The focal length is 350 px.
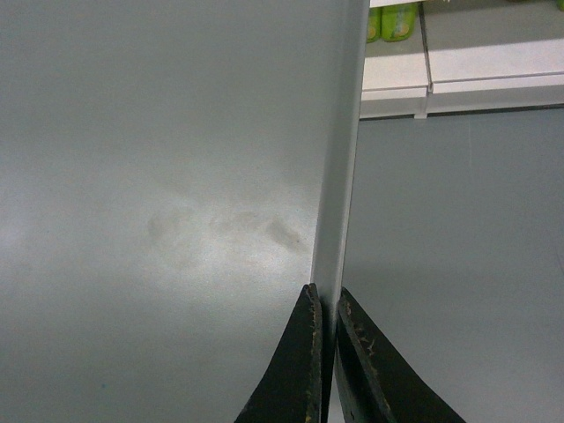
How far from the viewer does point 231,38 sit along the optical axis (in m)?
0.14

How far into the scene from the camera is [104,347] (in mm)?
113

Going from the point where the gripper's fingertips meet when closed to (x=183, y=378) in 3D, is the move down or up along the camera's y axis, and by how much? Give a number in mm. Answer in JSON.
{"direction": "down", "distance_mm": 27}

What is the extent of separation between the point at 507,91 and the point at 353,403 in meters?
1.15

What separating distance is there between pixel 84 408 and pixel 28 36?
0.505 ft

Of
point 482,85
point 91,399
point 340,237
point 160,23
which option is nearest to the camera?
point 340,237

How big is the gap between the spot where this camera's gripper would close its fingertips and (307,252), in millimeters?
14

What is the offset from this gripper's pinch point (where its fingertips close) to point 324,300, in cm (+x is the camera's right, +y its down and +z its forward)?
(0.0, -0.1, -1.0)

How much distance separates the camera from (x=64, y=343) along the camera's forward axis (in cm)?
11.6

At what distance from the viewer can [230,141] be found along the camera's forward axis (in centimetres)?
12.4

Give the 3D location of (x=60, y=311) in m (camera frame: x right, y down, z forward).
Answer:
(-0.078, 0.032, 0.118)

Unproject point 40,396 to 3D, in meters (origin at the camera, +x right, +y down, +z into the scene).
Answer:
(-0.082, 0.058, 0.115)

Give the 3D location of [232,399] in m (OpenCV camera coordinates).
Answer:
(-0.017, 0.053, 0.102)

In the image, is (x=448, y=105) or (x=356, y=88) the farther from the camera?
(x=448, y=105)

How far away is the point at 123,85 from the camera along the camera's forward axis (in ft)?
0.45

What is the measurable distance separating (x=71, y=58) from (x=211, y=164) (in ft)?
0.27

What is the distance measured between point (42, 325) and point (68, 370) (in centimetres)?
1.8

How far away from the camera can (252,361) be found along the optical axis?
0.338 ft

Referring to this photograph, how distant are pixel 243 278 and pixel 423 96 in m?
1.07

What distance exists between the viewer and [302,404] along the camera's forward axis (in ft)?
0.20

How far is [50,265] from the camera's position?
12.3cm

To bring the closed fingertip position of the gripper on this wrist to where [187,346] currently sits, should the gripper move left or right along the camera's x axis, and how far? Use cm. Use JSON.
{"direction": "left", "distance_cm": 4.1}

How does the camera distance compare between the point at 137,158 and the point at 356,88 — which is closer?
the point at 356,88

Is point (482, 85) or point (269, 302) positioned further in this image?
point (482, 85)

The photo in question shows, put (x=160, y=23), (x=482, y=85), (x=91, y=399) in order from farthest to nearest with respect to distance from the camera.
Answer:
(x=482, y=85), (x=160, y=23), (x=91, y=399)

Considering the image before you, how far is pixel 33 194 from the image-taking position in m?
0.13
